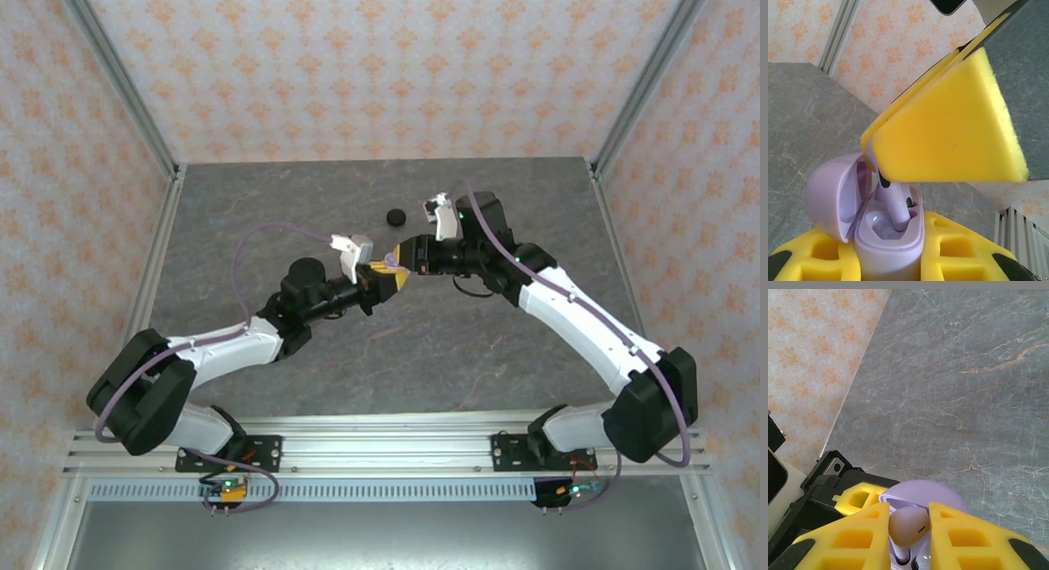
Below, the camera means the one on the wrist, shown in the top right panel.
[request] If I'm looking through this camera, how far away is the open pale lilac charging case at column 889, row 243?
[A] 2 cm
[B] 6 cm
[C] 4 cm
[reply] [B] 6 cm
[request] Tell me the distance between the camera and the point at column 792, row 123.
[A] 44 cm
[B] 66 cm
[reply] [A] 44 cm
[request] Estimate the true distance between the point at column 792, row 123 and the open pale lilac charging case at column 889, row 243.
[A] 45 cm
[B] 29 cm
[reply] [A] 45 cm
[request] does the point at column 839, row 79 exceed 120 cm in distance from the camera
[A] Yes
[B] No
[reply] [B] No
